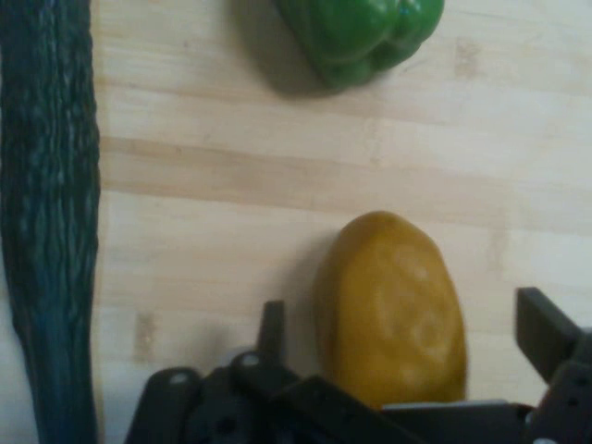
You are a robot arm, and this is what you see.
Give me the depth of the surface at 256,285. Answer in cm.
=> roughly 21.1 cm
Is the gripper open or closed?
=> Open, fingers apart
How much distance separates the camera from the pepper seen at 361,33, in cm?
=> roughly 18.4 cm
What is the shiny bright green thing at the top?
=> It is a green bell pepper.
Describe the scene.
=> A long dark green cucumber, a green bell pepper and a smooth yellow-brown oval item lie on a light wooden surface. The pepper is cut off by the top edge, and the cucumber runs down the left side. A black gripper reaches in from the bottom, near the yellow-brown item.
